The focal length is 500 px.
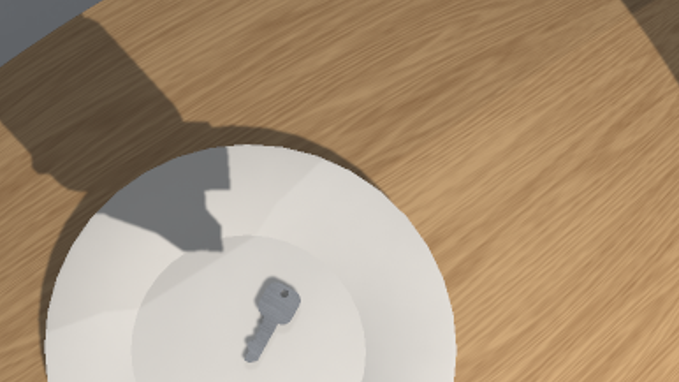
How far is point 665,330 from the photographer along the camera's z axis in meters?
0.274

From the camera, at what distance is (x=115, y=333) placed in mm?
228

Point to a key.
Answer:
(273, 315)

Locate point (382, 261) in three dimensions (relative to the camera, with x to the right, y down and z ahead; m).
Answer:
(0.022, 0.035, 0.250)

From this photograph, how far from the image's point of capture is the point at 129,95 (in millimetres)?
267

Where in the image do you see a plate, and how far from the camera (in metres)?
(196,317), 0.238 metres

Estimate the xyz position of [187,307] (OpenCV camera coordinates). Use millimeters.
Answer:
(-77, 59, 239)

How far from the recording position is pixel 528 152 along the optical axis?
0.289 m

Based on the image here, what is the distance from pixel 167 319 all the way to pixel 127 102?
0.416 ft

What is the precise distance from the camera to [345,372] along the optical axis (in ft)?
0.790

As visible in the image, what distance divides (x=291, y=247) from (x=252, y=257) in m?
0.021

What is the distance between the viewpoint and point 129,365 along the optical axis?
227 millimetres

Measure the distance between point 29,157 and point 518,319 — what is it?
0.299 meters

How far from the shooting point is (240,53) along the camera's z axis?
0.281m

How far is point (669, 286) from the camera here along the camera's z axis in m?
0.281
